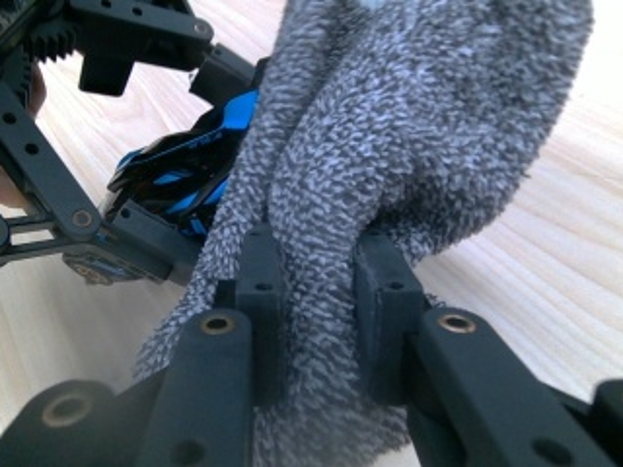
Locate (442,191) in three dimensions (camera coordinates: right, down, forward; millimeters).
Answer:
(29, -9, 97)

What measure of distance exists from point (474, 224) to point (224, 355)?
0.068 meters

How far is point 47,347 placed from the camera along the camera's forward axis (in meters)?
0.226

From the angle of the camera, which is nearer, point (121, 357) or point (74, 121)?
point (121, 357)

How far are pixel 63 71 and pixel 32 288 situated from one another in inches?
8.82

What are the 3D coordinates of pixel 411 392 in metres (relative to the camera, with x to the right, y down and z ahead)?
(0.018, 0.028, 0.077)

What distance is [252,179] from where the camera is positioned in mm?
102

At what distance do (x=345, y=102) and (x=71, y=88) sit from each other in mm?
348

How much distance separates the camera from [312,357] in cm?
8.7

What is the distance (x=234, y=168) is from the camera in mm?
107

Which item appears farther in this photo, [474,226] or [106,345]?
[106,345]

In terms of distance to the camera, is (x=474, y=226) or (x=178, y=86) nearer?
(x=474, y=226)

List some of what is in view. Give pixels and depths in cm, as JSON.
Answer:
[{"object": "cloth", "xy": [405, 125], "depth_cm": 9.2}]

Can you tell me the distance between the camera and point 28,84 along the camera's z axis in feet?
0.408

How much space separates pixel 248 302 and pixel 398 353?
29 millimetres

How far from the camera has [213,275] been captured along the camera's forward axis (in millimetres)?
97

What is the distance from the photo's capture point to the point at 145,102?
12.75 inches

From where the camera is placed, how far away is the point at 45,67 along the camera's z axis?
37.4 cm
